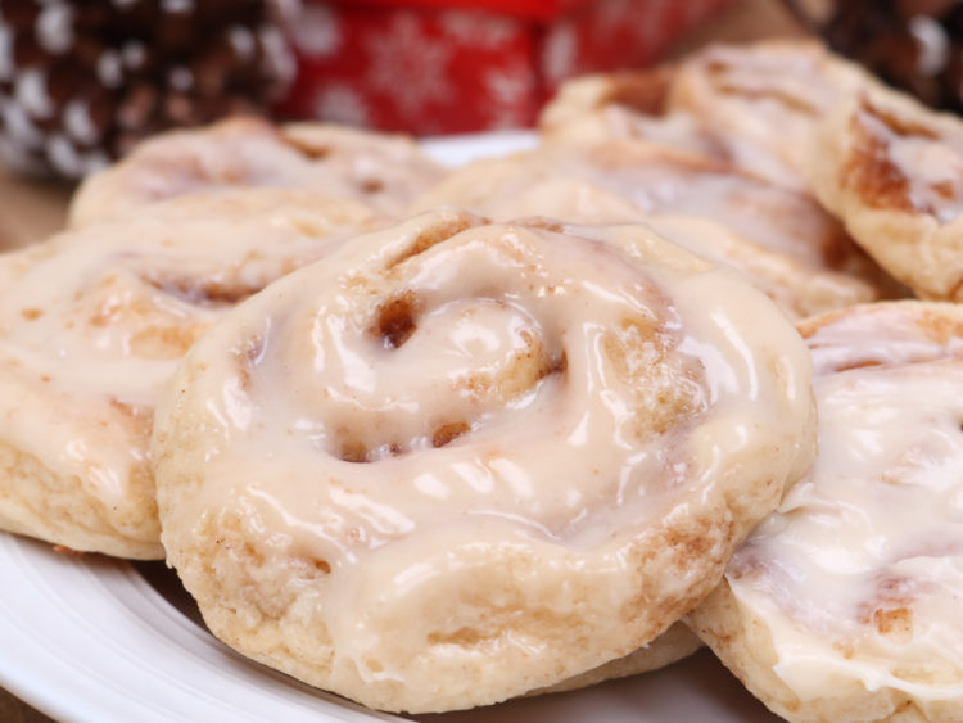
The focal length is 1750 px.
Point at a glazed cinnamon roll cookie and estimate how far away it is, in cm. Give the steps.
Position in the image: (475, 453)
Opposite edges: (162, 525), (809, 376)
Size in the image = sqrt((809 - 162)**2 + (525 - 376)**2) = 664 px
Actual size ~ 7.3 cm
Depth = focal length * actual size / size in the image = 1750 * 7.3 / 664 = 19.2 cm
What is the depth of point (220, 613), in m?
0.192
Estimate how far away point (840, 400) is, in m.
0.204
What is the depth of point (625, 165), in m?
0.246
